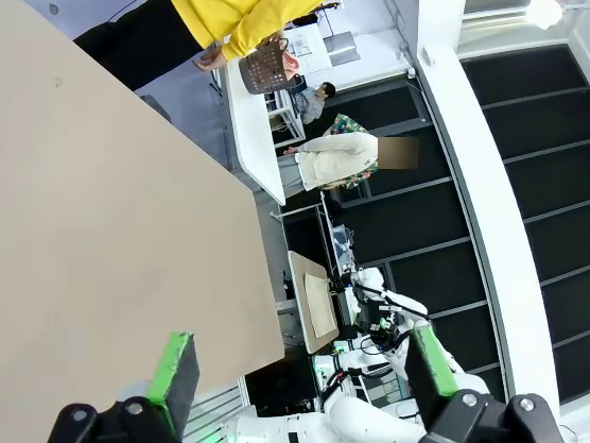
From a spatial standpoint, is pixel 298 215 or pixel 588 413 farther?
pixel 298 215

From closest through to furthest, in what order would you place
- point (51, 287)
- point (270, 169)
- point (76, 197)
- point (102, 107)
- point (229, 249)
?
point (51, 287), point (76, 197), point (102, 107), point (229, 249), point (270, 169)

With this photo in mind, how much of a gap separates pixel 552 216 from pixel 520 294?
0.98m

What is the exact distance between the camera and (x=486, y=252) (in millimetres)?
3850

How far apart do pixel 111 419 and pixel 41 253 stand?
39.7 cm

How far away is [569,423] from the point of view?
2.97 metres

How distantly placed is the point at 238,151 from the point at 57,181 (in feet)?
3.02

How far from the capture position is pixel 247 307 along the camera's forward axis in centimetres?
102.3

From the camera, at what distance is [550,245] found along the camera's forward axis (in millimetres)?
3625

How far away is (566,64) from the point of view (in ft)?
12.75

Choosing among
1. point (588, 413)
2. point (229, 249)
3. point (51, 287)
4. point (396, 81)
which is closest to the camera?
point (51, 287)

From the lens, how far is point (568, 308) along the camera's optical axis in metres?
3.43

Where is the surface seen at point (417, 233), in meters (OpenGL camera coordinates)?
(1.444, -0.134, -4.388)

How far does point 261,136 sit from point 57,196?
1319 millimetres

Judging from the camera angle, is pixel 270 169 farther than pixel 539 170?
No

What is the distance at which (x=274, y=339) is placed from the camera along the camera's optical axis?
45.54 inches

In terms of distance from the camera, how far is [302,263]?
2.31m

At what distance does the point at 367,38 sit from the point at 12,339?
17.411ft

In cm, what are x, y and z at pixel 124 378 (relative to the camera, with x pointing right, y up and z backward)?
(-24.4, -22.1, -48.0)

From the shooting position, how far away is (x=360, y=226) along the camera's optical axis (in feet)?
15.24

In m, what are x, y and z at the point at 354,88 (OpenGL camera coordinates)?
(0.797, 1.785, -4.932)

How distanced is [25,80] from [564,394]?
192.36 inches

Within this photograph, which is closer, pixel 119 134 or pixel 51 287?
pixel 51 287
